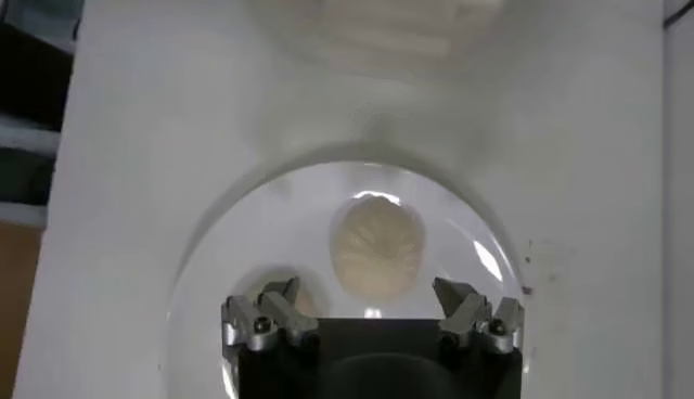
What's the distance between the spot at pixel (593, 124) and the spot at pixel (587, 189) in centimeters? Tell me briefly.
Answer:
Just about 6.5 centimetres.
If I'm looking through this camera, how far away is the spot at pixel (587, 189) in centimeters? Tell me briefly.
Answer:
Around 33.9 centimetres.
How far are the spot at pixel (130, 237) and the spot at pixel (427, 38) from each other in centimeters? Tell me briefly.
Answer:
About 32.2 centimetres, straight-line.
How far does the spot at pixel (637, 93) lie from the point of view of this shot in centimeters? Tell me briefly.
Answer:
35.2 centimetres, roughly.
What is the direct line distance between the spot at pixel (318, 251) and the spot at pixel (564, 303) in centimeters? Tell me briefly.
Answer:
Around 23.3 centimetres.
From where this photo was taken, how far away is the spot at pixel (318, 251) in centimeters? Tell me briefly.
Answer:
About 30.2 centimetres from the camera.
